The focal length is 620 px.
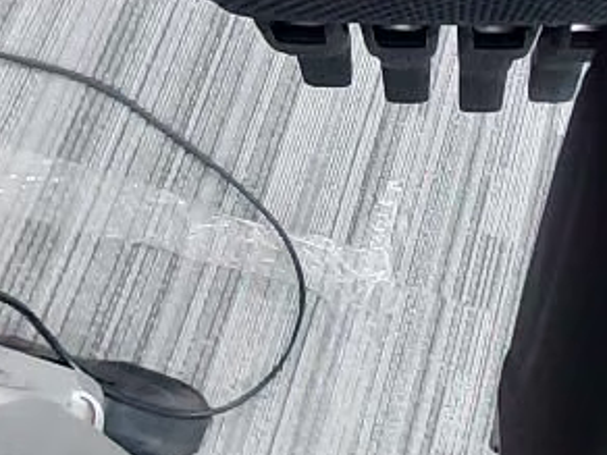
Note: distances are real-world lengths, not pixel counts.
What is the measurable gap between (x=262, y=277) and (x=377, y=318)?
11.9cm

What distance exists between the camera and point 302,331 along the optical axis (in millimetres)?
629

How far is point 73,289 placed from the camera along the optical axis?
0.62 metres

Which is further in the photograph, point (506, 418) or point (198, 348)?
point (198, 348)

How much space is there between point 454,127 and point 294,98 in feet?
0.57

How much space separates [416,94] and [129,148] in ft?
1.69

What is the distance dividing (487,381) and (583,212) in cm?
63.2

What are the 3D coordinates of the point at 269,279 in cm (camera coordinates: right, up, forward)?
(-3.0, -4.9, 63.2)

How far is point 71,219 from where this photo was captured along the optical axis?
625mm

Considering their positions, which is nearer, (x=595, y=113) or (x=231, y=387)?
(x=595, y=113)

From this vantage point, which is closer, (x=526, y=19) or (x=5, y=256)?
(x=526, y=19)

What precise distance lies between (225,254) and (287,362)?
0.12 meters

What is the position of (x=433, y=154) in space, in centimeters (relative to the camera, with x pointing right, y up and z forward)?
(13.8, 7.8, 65.7)

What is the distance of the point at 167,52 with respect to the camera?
646 mm

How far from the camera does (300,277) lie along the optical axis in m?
0.63

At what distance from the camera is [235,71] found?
649 millimetres

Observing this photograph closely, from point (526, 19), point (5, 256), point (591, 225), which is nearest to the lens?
point (591, 225)

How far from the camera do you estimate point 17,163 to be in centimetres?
62.8

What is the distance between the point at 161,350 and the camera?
24.36 inches

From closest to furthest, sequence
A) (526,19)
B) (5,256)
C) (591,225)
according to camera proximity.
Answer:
(591,225) → (526,19) → (5,256)

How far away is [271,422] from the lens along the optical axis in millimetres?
621

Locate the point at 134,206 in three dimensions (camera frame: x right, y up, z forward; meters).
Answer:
(-0.151, 0.022, 0.630)

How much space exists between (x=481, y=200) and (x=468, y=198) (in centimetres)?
1.5
